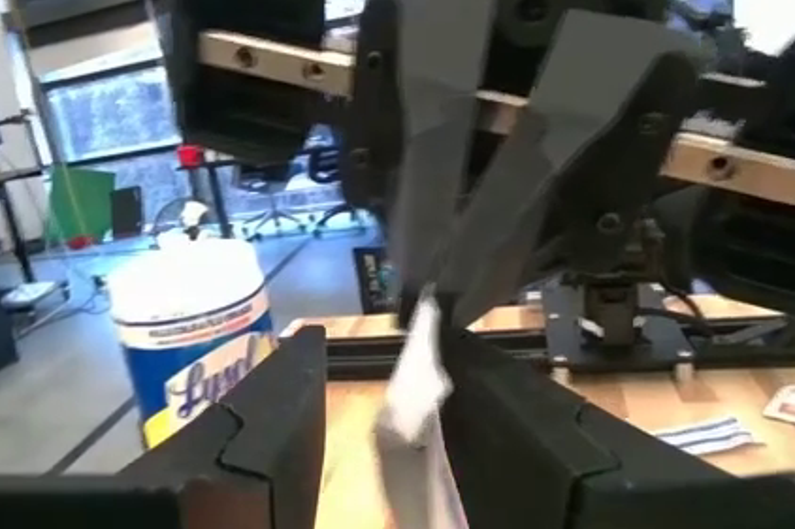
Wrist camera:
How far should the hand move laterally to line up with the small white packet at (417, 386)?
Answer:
Approximately 0.003 m to the right.
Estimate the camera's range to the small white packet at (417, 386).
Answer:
About 0.087 m.
